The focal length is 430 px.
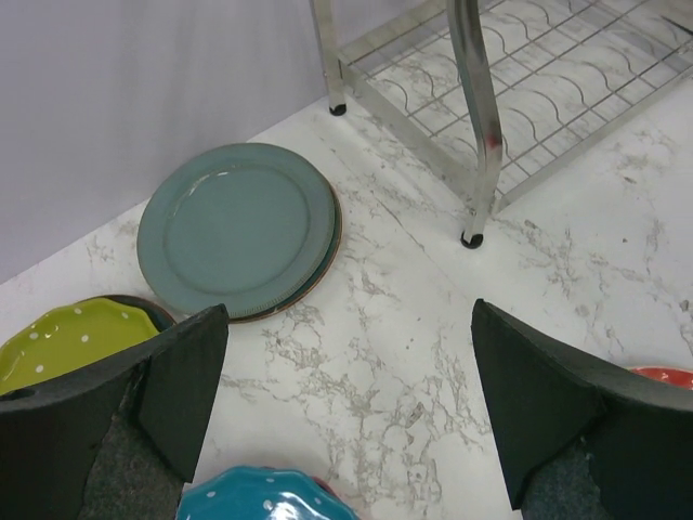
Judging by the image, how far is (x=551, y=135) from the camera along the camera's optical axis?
512mm

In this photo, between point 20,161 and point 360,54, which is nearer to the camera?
point 20,161

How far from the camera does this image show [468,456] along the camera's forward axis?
1.220 ft

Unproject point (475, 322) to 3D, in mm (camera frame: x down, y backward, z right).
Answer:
(21, -146, 42)

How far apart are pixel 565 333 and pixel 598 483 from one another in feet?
1.233

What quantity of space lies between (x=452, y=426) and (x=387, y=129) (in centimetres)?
36.4

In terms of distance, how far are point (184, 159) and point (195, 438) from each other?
481 mm

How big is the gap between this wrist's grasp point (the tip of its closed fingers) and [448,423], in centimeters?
28.4

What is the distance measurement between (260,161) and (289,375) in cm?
25.2

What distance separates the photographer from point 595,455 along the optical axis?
7.4 cm

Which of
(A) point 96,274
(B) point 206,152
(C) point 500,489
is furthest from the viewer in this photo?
(B) point 206,152

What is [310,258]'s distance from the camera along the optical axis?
442mm

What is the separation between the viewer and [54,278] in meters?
0.506

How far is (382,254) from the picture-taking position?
0.471m

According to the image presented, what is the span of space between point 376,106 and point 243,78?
0.532ft

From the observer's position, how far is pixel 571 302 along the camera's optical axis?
1.385ft

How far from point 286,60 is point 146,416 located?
50.8 cm

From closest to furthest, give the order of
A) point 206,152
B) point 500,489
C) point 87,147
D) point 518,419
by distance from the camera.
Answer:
point 518,419 < point 500,489 < point 87,147 < point 206,152

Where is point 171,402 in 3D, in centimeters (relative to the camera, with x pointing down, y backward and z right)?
(3.5, -10.3, -4.4)

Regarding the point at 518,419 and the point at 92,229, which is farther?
the point at 92,229

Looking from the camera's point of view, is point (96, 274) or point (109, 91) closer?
point (109, 91)

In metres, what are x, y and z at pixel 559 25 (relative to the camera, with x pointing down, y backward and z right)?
(-0.337, -0.601, 0.296)

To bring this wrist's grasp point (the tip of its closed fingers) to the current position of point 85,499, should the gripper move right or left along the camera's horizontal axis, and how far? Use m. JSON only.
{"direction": "left", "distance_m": 0.045}

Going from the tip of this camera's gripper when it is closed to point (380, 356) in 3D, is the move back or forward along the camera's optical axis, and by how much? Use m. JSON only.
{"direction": "forward", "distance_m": 0.271}

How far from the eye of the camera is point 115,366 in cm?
9.0

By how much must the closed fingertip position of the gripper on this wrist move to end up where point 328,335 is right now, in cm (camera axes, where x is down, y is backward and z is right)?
(5.7, -28.7, -2.3)

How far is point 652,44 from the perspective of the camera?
1.849 ft
